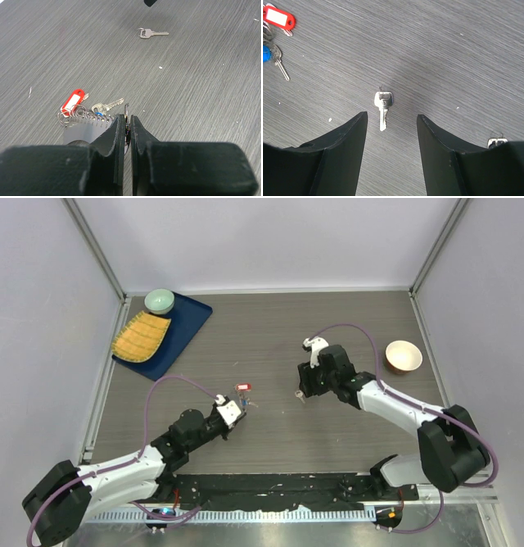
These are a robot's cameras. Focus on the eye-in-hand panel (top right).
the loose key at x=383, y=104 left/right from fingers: Left 1 centimeter.
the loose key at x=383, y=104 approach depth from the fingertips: 5 centimeters.
